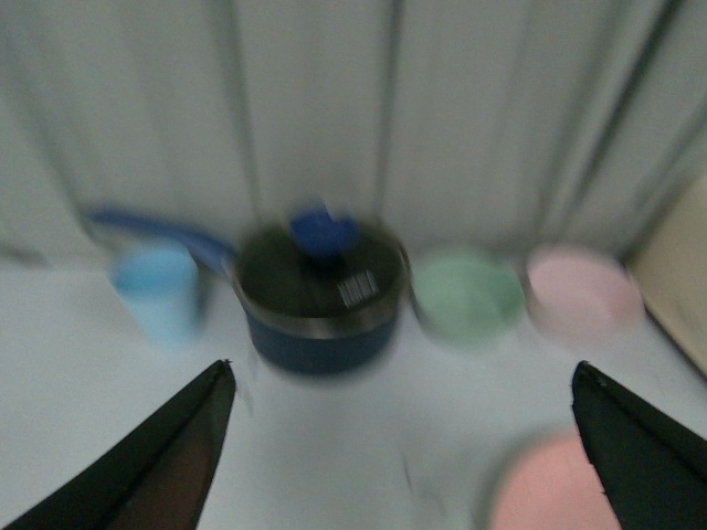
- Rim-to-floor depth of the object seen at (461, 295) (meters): 0.038m
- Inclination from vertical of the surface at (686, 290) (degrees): 1°
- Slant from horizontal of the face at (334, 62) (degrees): 84°
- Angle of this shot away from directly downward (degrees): 51°
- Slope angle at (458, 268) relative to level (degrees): 64°
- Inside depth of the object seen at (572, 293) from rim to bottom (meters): 0.036m
